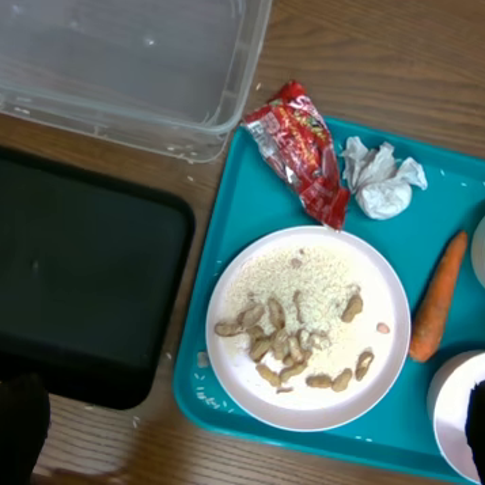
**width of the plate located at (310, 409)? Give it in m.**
The true width of the plate located at (310, 409) is 0.185m.

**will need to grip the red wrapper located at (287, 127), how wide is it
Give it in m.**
Measured across, the red wrapper located at (287, 127) comes to 0.056m.

